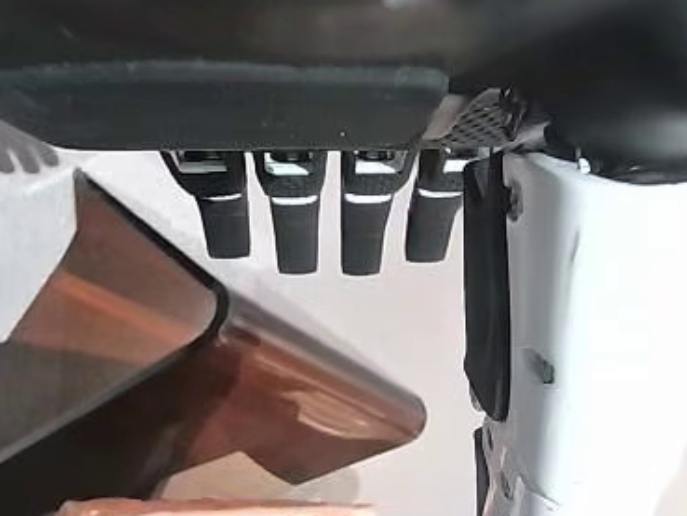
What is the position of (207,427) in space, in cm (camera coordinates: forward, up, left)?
(42.2, -12.2, 9.8)

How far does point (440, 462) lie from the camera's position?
1.15m

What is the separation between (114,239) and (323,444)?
0.27 meters

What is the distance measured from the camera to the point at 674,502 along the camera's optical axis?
1.47 meters

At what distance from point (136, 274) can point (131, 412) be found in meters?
0.15

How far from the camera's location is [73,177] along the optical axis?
615 millimetres

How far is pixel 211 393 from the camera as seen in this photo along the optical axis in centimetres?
39.1

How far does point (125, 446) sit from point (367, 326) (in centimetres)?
54.9

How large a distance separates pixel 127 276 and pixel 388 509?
0.76 metres

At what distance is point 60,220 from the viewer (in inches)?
24.20

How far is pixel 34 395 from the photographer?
2.054 feet

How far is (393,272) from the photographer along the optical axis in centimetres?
94.8

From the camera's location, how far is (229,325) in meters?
0.35

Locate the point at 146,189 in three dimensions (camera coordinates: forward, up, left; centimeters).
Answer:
(66.5, 7.4, 21.6)

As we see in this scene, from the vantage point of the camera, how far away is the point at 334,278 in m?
0.87

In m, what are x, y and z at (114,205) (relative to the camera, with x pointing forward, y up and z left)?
(0.578, 0.048, 0.218)

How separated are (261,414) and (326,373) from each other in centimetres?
6.1
